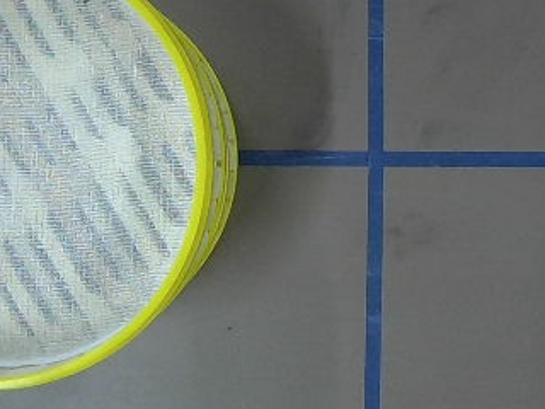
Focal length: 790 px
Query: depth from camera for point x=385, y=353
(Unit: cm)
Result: Around 50.8 cm.
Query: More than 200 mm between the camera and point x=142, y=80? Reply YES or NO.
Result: YES
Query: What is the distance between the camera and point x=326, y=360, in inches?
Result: Maybe 20.1 in.
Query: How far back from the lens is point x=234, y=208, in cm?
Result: Depth: 50.6 cm.
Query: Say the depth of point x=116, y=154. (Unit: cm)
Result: Around 42.3 cm.
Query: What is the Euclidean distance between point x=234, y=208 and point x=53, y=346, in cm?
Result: Somewhere around 14.0 cm.
